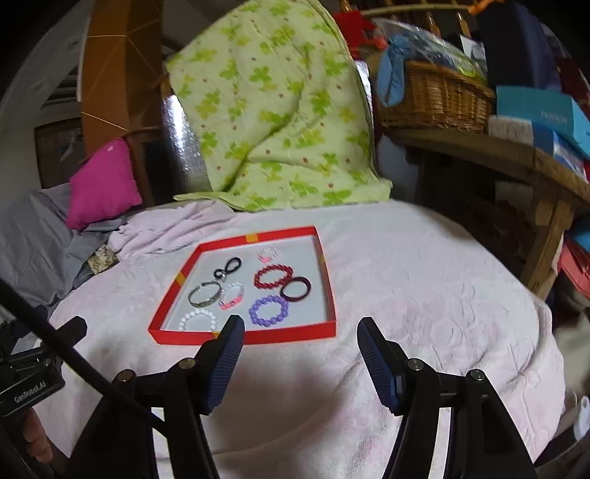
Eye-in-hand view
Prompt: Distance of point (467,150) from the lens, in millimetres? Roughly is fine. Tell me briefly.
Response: I'd estimate 378 millimetres.

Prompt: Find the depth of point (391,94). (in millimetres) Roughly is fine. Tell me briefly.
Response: Maybe 483 millimetres.

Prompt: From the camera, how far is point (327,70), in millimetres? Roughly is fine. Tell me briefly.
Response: Point (327,70) sits about 703 millimetres away.

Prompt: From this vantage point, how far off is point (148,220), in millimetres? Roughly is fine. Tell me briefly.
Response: Somewhere near 655 millimetres.

